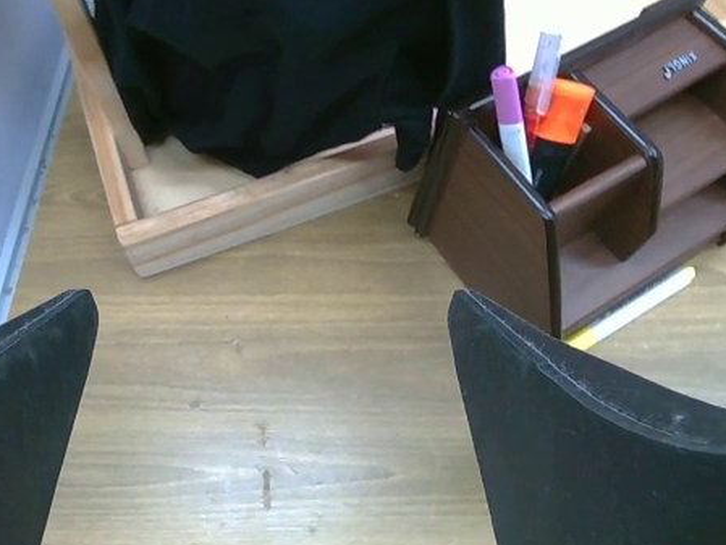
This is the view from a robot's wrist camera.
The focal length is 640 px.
[request] Is the fingertip distance to the organiser located at (645, 160) shorter than 0.2 m? Answer yes or no.
[reply] No
[request] Is the fingertip distance to the pink marker located at (503, 80) shorter than 0.3 m? Answer yes or no.
[reply] Yes
[request] Is the fingertip distance to the yellow-white marker located at (668, 287) shorter than 0.2 m? Answer yes or no.
[reply] No
